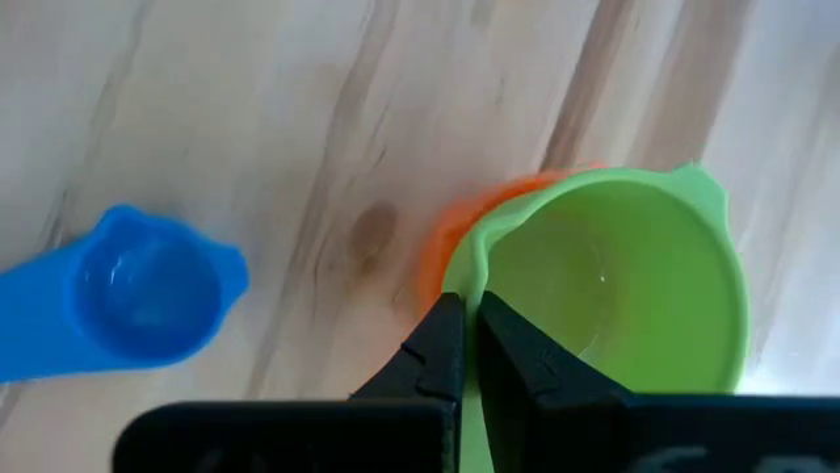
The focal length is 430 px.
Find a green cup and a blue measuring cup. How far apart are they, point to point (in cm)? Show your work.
Green cup: at (601, 251), depth ≈ 14.7 cm
Blue measuring cup: at (114, 304), depth ≈ 15.8 cm
Difference across the image ≈ 17.9 cm
Depth difference = 15.8 − 14.7 = 1.1 cm
Total distance = √(difference across the image² + depth difference²) = √(17.9² + 1.1²) = 17.9 cm
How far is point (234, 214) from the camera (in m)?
0.176
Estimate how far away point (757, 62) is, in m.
0.232
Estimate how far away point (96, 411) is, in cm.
17.0
